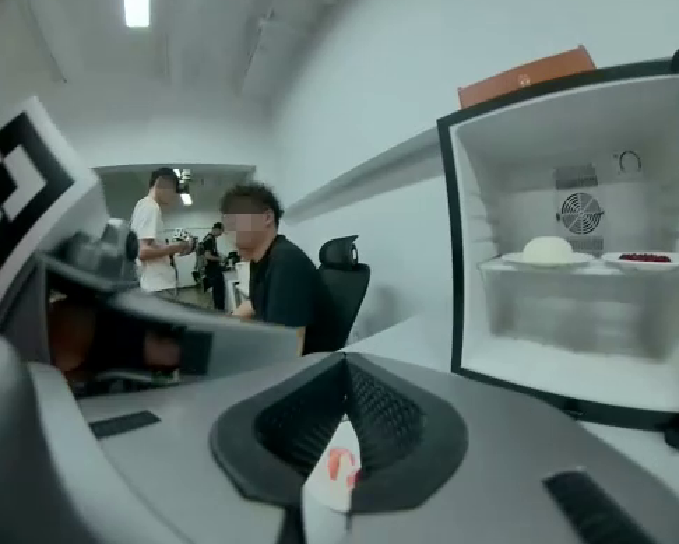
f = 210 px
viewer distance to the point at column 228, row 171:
96 in
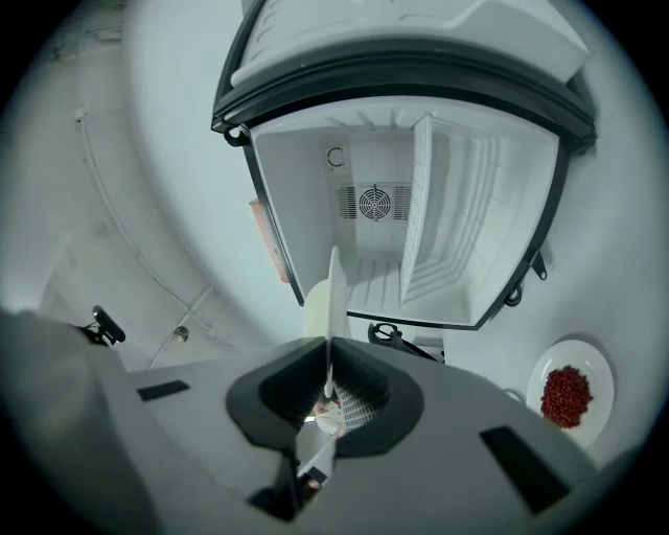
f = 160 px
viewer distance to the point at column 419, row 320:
12 in
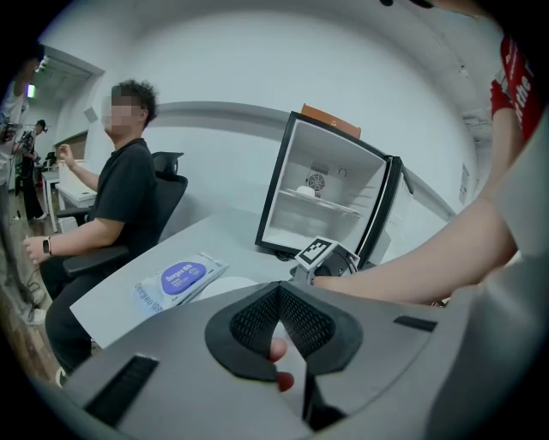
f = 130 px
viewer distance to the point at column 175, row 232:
41 in
